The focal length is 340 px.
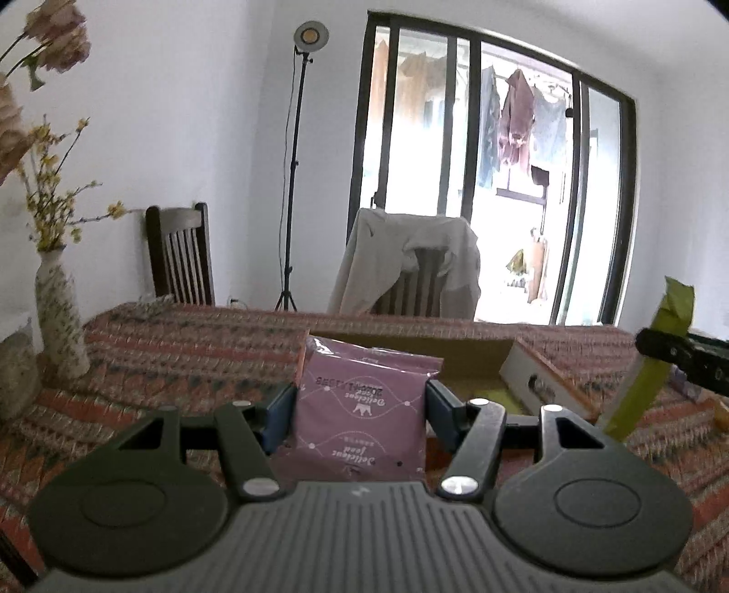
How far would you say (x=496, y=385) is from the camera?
491 mm

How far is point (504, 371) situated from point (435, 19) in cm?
229.0

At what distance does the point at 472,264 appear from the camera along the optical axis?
124.4 cm

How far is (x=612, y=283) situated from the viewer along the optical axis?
2323mm

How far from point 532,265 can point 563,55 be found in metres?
2.573

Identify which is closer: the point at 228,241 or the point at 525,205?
the point at 228,241

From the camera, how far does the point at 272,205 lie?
186.6 centimetres

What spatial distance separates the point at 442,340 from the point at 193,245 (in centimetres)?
91.7

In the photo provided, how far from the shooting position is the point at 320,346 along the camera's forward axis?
0.150 m

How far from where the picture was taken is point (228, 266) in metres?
1.555

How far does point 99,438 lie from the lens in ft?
0.894

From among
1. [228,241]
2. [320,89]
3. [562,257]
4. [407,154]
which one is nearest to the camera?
[228,241]

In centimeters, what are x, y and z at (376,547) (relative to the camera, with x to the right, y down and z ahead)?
(0.2, 3.8, 4.4)

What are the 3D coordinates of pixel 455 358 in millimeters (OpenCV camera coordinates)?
(143, 83, 501)

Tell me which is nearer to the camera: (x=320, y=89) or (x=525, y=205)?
(x=320, y=89)

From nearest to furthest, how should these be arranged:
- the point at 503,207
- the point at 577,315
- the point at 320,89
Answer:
the point at 320,89, the point at 577,315, the point at 503,207

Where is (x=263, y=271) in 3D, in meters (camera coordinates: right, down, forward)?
(-0.582, -0.192, 1.959)

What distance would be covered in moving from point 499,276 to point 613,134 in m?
2.165

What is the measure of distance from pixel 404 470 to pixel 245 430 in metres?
0.063

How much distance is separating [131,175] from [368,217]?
84.1 centimetres

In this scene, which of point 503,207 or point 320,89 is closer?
point 320,89

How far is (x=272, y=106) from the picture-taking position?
1701mm

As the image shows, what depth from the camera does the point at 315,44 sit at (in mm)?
1359
